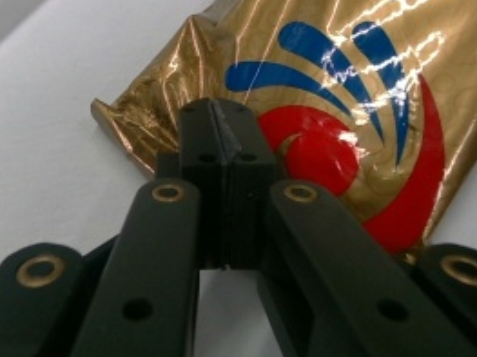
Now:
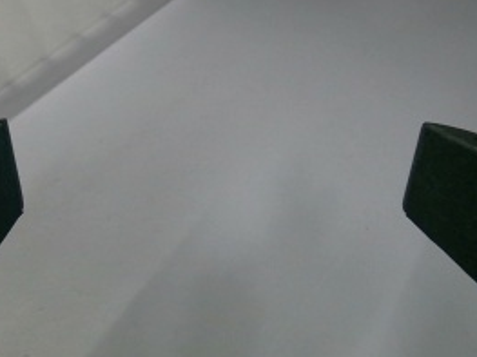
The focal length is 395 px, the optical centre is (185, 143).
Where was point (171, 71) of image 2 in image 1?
[93, 93]
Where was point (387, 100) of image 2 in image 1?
hidden
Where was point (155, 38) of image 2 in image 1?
[65, 32]
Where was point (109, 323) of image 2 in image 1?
out of view
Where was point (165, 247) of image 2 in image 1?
out of view
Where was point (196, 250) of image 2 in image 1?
out of view
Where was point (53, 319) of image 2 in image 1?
out of view
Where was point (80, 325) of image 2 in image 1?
out of view
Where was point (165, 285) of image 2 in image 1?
out of view
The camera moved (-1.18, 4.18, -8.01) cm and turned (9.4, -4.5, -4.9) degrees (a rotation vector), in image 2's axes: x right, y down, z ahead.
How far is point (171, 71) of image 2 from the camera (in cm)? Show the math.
In image 1: (93, 93)
Lens distortion: small
Corrected for the turn = (93, 93) rotated by (-9.4, 4.5, 4.9) degrees = (128, 152)
Shift in y = 152 - 71 = 81 px
Pixels from centre = 152 - 143 = 9 px
Depth = (focal length × move down - pixels from centre × move ahead) / shift = (395 × 4.18 - 9 × (-8.01)) / 81 = (1651.1 - (-72.09)) / 81 = 1723.19 / 81 = 21.3 cm
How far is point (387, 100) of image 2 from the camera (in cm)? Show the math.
In image 1: hidden, so can't triangulate
Depth ≈ 18.8 cm
